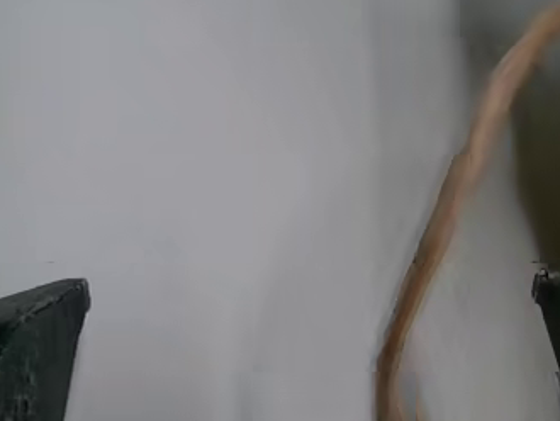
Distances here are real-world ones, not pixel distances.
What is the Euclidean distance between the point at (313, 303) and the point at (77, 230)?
4.8 cm
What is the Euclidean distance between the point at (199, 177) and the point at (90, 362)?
4.4 cm
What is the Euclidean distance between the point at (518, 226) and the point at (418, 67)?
4.8 cm
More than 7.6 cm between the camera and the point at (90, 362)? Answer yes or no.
Yes
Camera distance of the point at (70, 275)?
11.5 cm
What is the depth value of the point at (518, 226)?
16.6 cm
